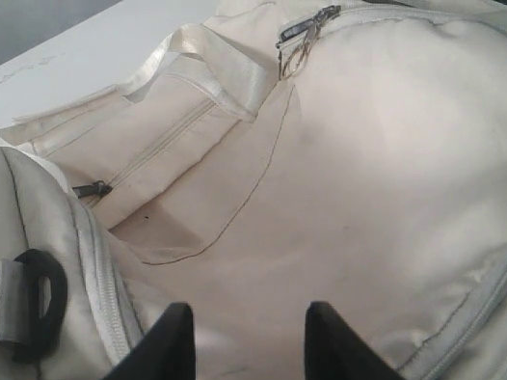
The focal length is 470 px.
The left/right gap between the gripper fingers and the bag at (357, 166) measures 82 millimetres right.
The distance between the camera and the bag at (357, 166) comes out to 344 millimetres.
